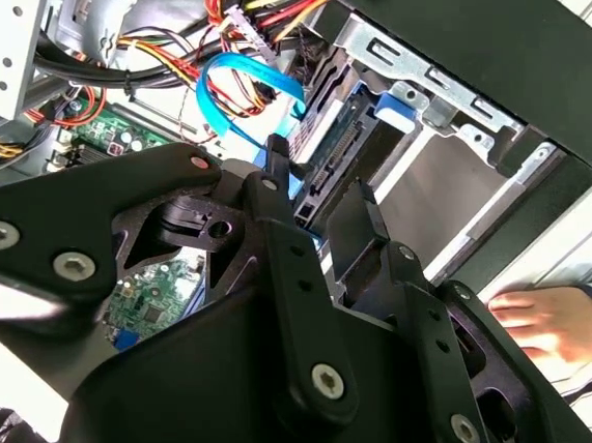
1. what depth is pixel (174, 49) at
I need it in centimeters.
28.8 cm
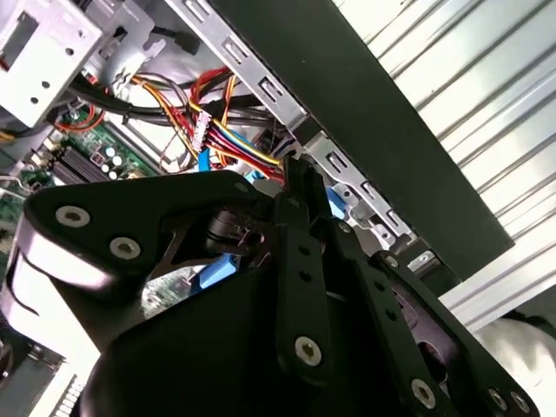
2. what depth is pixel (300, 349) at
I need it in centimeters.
6.4 cm
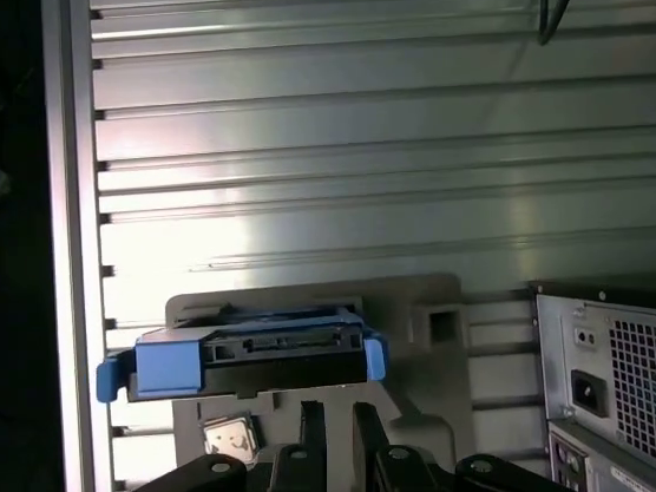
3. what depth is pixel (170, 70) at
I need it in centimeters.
35.0 cm
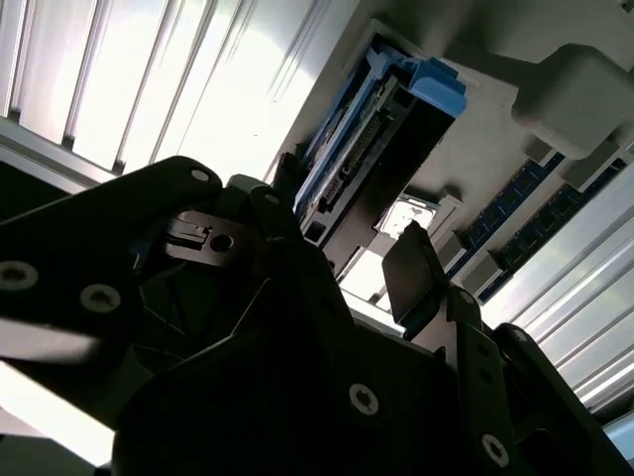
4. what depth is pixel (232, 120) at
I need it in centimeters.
28.1 cm
